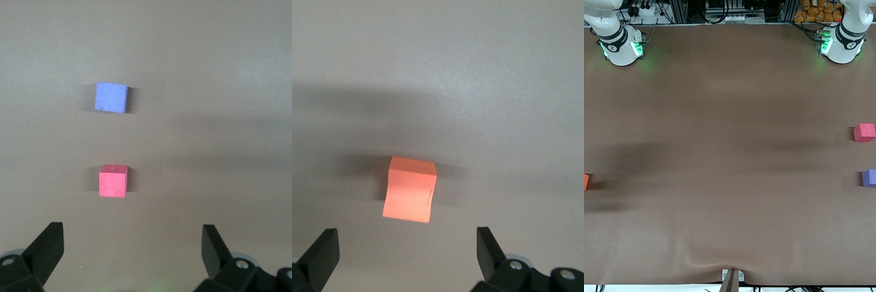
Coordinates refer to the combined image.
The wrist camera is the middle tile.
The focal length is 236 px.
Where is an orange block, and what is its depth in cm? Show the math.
Location: (409, 189)
Edges: (405, 219), (414, 159)
Size in pixels = sqrt((414 - 405)^2 + (219 - 159)^2) = 61 px
True size: about 8.0 cm
Depth = focal length * true size / size in pixels = 236 * 8.0 / 61 = 31.0 cm
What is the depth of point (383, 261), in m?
0.367
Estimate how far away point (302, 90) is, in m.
0.307
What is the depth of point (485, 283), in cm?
8.7
